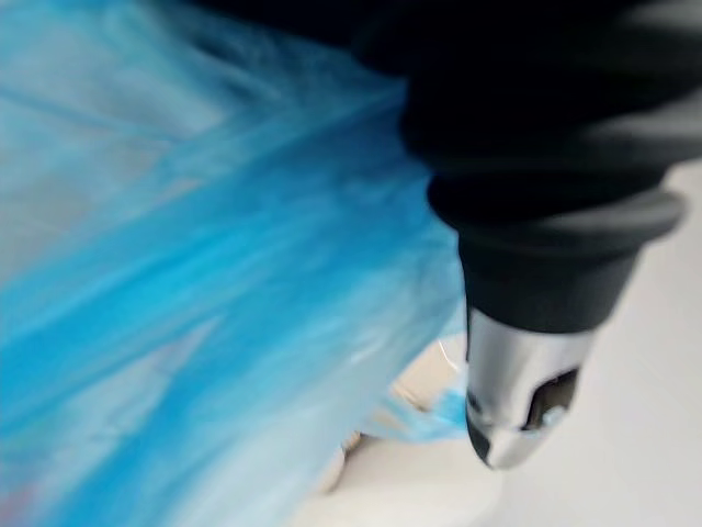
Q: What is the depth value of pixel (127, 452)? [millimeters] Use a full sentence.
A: Relative to the camera, pixel (127, 452) sits at a depth of 110 mm.
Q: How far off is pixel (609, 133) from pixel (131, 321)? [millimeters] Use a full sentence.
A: Measured point to point, pixel (131, 321) and pixel (609, 133) are 124 mm apart.
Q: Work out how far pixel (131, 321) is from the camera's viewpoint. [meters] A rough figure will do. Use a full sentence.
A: The distance from the camera to pixel (131, 321) is 0.10 m.
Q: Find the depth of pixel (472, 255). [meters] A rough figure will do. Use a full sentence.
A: The distance from the camera to pixel (472, 255) is 0.07 m.
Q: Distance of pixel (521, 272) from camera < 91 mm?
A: yep
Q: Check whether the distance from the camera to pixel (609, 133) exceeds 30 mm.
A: yep
